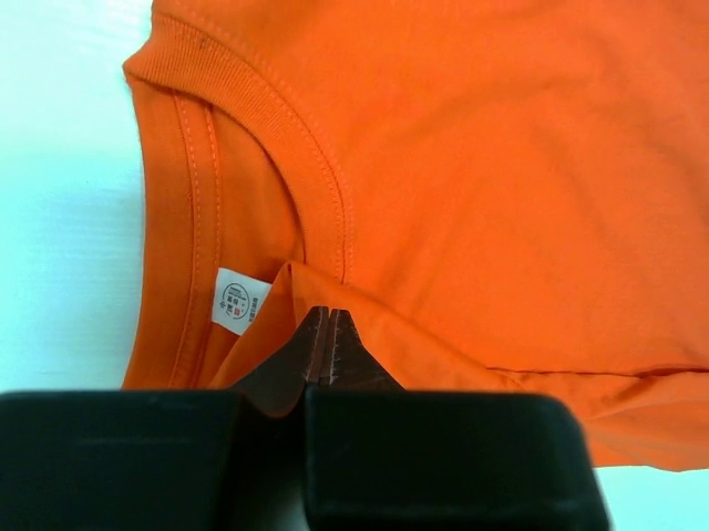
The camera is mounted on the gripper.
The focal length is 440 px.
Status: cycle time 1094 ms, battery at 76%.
Report the depth value at the ribbed neckband near 277,133. Roughly is fine.
17 centimetres.
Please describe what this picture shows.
A black gripper is held over an orange shirt that has a small white tag near its neckline and lies on a pale surface.
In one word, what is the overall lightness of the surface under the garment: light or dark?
Light
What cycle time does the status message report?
The reported cycle time is 1094 ms.
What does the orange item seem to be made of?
Knitted fabric
